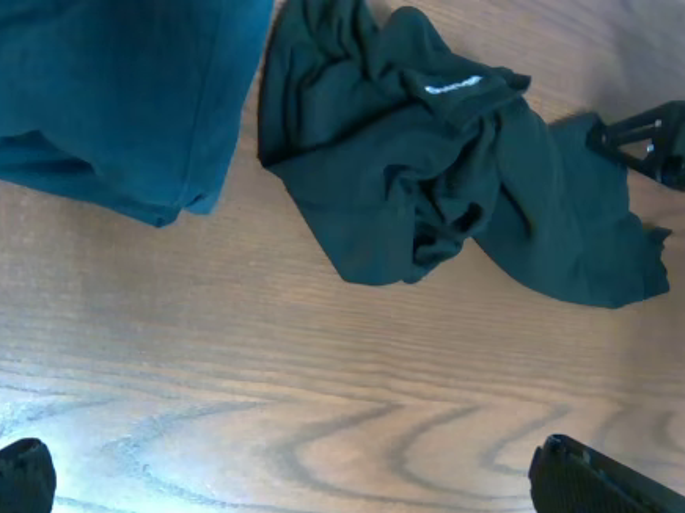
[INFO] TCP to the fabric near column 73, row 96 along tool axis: 7.4in.
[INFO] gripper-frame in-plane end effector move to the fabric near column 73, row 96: Left 4.2in, then up 1.8in.
